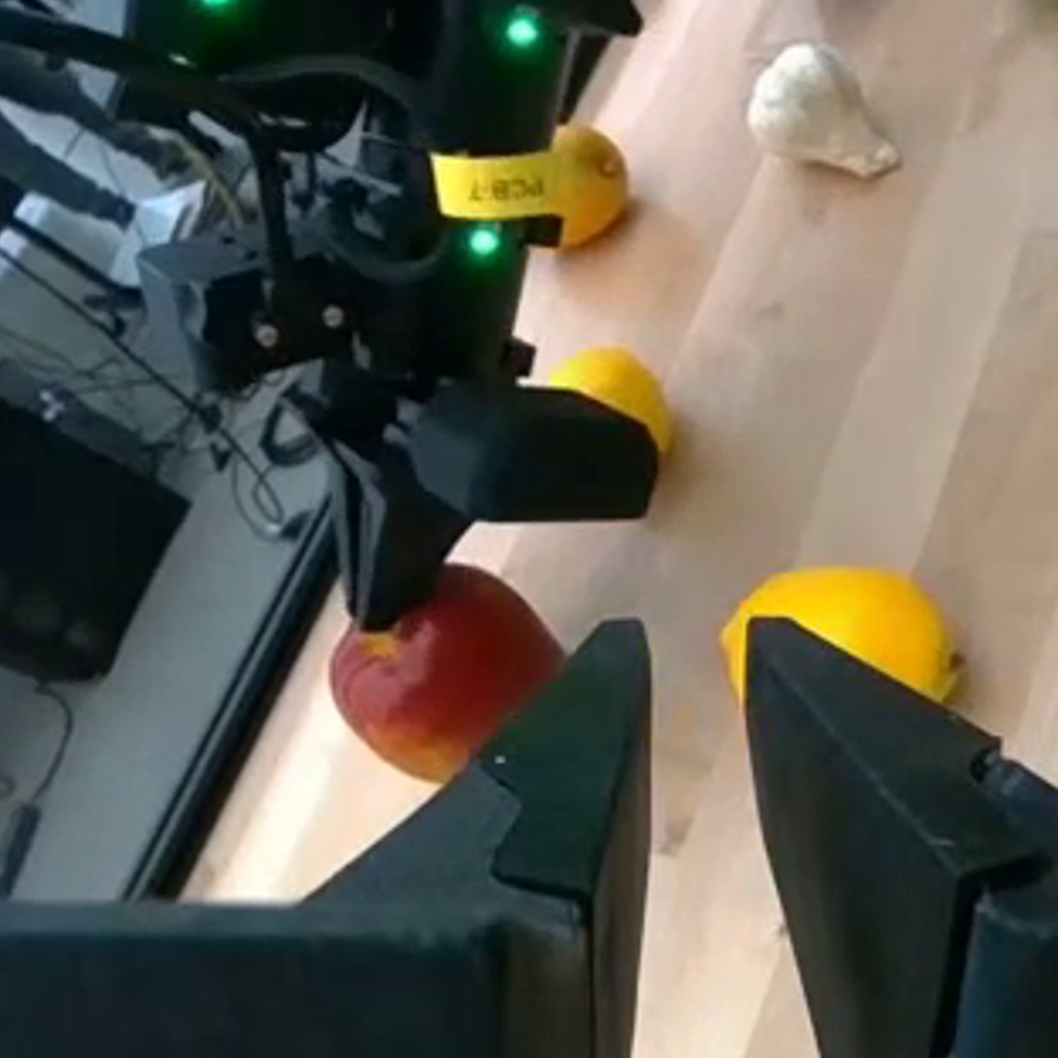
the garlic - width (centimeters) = 4.4
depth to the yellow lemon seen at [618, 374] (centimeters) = 43.8
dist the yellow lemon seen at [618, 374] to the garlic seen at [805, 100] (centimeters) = 14.0
